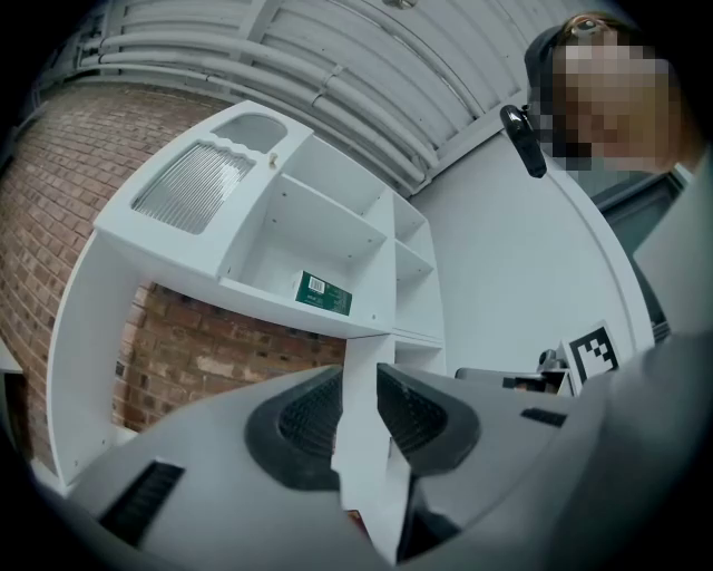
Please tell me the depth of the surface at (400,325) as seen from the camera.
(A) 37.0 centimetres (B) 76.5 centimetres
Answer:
(B) 76.5 centimetres
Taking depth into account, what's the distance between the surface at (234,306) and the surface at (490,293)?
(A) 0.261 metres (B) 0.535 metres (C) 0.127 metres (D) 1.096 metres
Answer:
(D) 1.096 metres
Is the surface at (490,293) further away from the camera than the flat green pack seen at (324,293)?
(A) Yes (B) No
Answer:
(A) Yes
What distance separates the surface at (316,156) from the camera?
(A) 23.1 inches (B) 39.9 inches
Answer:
(A) 23.1 inches
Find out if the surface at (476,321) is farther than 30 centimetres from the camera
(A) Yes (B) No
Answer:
(A) Yes
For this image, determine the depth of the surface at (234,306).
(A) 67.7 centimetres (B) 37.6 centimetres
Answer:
(B) 37.6 centimetres
